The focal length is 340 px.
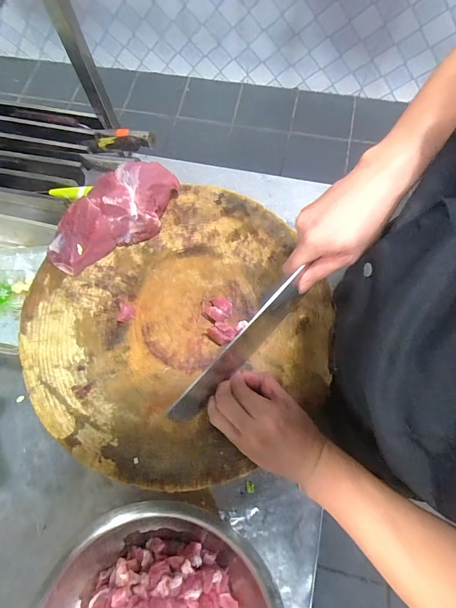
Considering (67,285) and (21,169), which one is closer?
(67,285)

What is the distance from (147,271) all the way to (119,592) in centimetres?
41.4

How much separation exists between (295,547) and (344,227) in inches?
18.04

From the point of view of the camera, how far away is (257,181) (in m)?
0.691

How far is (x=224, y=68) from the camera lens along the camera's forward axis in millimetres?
1733

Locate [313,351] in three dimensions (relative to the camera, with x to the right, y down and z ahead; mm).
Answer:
(106, 59, 415)

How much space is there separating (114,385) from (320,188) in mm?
535

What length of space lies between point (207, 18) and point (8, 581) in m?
2.000

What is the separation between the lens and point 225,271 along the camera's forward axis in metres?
0.461

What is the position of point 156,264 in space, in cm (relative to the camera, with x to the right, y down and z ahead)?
(-10.1, -5.5, 47.2)

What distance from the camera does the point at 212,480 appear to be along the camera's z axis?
1.242 feet

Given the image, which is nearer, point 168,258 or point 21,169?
point 168,258

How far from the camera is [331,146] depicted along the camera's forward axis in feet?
5.659

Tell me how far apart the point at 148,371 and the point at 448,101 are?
0.415 meters

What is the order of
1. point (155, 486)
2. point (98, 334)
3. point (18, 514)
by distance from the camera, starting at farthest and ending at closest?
point (18, 514), point (98, 334), point (155, 486)

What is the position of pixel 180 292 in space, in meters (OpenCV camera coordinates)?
(-0.065, -0.015, 0.459)

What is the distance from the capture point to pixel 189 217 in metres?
0.490

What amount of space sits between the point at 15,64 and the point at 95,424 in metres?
2.320

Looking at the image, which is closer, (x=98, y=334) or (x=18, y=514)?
(x=98, y=334)

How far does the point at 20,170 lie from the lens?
1.886ft

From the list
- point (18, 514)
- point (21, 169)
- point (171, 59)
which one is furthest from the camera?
point (171, 59)

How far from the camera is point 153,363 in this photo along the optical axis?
42.5 cm

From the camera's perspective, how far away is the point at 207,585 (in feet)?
1.453
